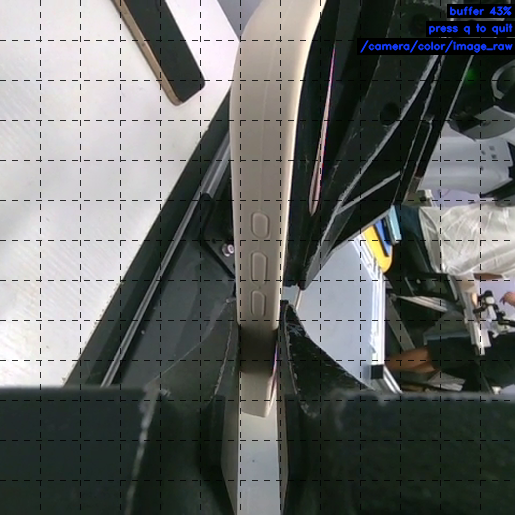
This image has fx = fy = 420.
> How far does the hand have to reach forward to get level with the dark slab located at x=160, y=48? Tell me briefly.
35.6 cm in the pointing direction.
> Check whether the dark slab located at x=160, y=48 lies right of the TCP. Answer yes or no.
No
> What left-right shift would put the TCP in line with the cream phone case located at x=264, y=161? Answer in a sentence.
My estimate is 0.2 cm right.
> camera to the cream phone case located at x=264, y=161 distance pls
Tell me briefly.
About 8.4 cm.
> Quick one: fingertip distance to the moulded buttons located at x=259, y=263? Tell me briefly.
Roughly 5.0 cm.
